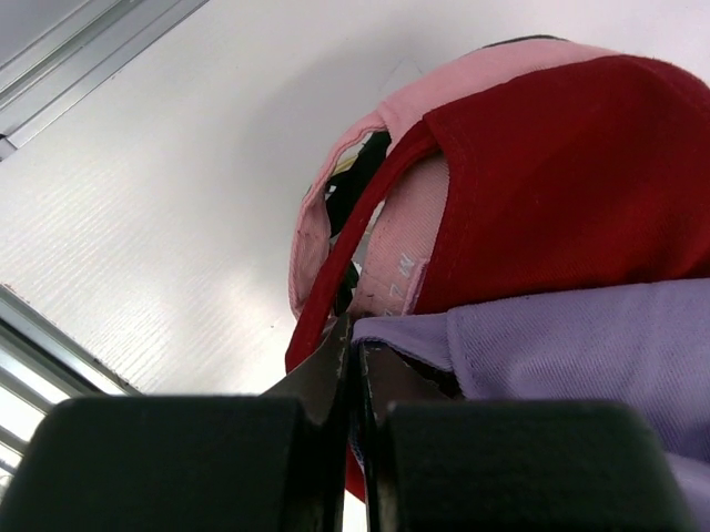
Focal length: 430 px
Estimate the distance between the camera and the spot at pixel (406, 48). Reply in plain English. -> Around 32.7cm.
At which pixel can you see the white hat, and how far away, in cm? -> This photo doesn't show any white hat.
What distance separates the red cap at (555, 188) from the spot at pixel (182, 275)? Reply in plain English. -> approx 24.9cm
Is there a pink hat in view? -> yes
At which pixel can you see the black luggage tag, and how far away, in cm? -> No black luggage tag in view, so I can't say.
